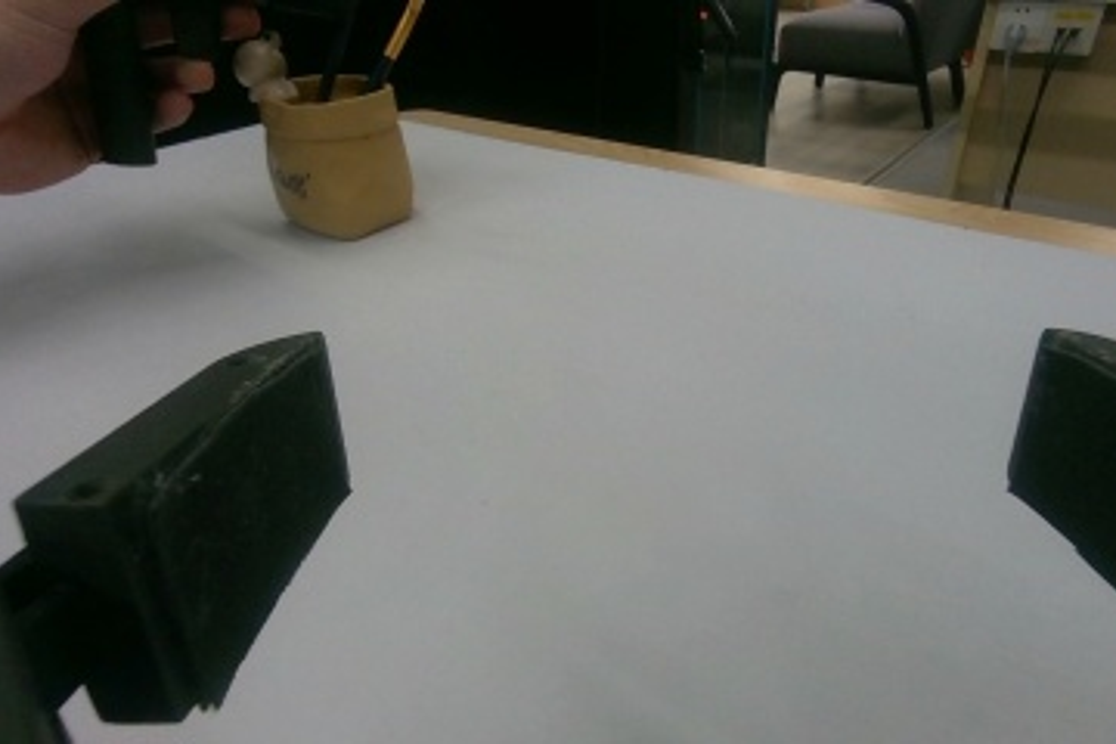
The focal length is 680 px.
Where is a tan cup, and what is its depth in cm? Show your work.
Pixel: (339, 162)
Opposite edges: (272, 170), (402, 142)
Apparent span = sqrt((402 - 272)^2 + (170 - 142)^2) = 133 px
True span ≈ 7.5 cm
Depth = focal length * true span / apparent span = 680 * 7.5 / 133 = 38.3 cm
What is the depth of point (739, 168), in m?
0.541
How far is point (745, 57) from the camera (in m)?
1.865
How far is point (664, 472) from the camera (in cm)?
22.3
